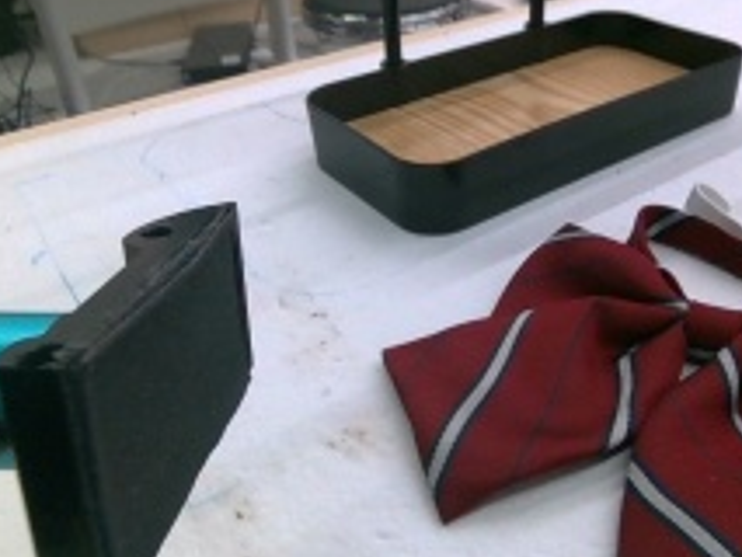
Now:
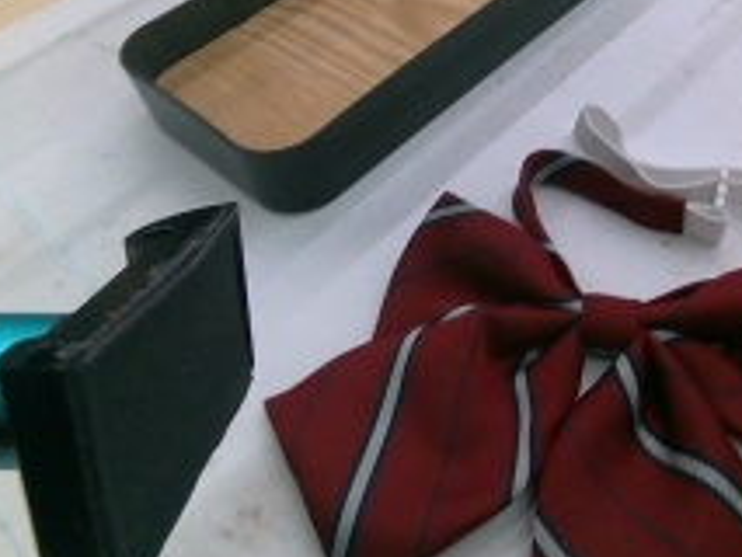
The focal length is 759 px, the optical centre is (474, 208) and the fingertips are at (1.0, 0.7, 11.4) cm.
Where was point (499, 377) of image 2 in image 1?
[604, 357]
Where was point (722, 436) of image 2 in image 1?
out of view
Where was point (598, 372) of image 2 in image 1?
[699, 363]
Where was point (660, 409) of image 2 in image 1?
out of view
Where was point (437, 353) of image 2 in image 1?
[547, 328]
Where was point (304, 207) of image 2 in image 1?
[436, 230]
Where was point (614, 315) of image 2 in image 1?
[718, 317]
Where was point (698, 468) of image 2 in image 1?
out of view
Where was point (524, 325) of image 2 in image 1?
[632, 315]
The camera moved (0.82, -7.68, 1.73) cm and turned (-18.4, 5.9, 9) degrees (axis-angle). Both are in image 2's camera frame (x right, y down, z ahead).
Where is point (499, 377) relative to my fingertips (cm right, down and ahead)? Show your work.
Match in image 1: (604, 357)
Lens distortion: small
Without the rotation = (604, 357) rotated by (18.4, -5.9, -9) degrees = (526, 96)
Shift in y = 96 - 377 = -281 px
Pixels from centre = 96 - 208 = -112 px
Depth = (focal length * move down - pixels from centre * move ahead) / shift = (759 * (-7.68) - (-112) * 1.73) / (-281) = (-5829.12 - (-193.76)) / (-281) = -5635.36 / (-281) = 20.1 cm
Right of the camera = (x - centre x) * depth / focal length = (499 - 474) * 20.1 / 759 = 0.7 cm
Down from the camera = (y - centre y) * depth / focal length = (377 - 208) * 20.1 / 759 = 4.5 cm
Offset = (right, down, depth) - fingertips = (0.7, 4.5, 20.1) - (1.0, 0.7, 11.4) = (-0.3, 3.8, 8.7) cm
Is that point where the fingertips would close? no
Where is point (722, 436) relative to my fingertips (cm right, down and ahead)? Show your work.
Match in image 1: out of view, so can't triangulate
Estimated depth ≈ 18.0 cm
Right of the camera = (x - centre x) * depth / focal length = (722 - 474) * 18.0 / 759 = 5.9 cm
Down from the camera = (y - centre y) * depth / focal length = (436 - 208) * 18.0 / 759 = 5.4 cm
Offset = (right, down, depth) - fingertips = (5.9, 5.4, 18.0) - (1.0, 0.7, 11.4) = (4.9, 4.7, 6.6) cm
Is that point where the fingertips would close? no
